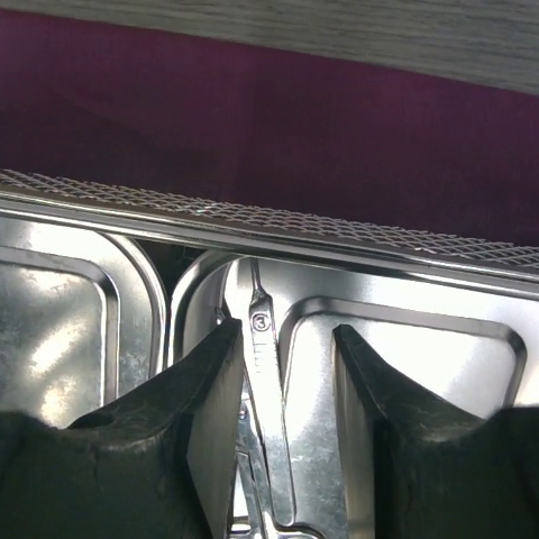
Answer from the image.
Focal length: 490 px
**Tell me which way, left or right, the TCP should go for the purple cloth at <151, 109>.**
Left.

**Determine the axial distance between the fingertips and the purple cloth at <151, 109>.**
0.074 m.

